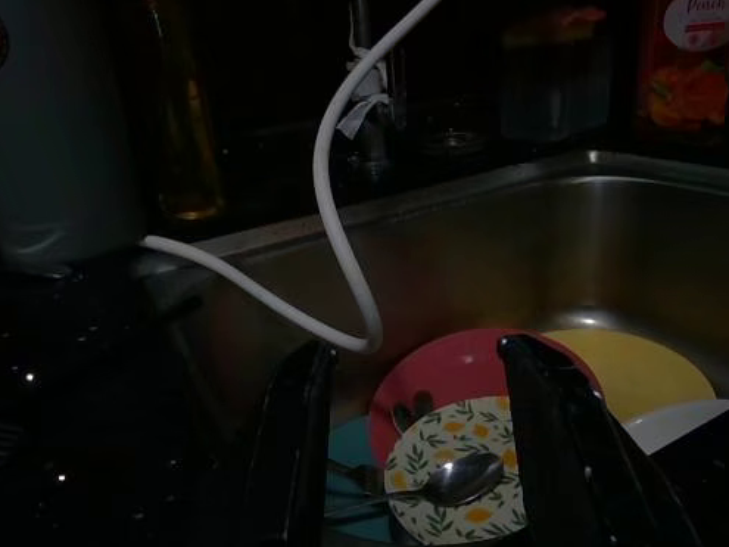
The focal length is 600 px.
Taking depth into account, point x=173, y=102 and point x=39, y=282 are 177 millimeters apart.
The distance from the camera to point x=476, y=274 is 641 millimeters.
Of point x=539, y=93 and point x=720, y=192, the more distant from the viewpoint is point x=539, y=93.
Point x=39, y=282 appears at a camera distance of 423 millimeters.
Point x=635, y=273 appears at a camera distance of 652 millimeters.
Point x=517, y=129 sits 711 millimeters from the camera.
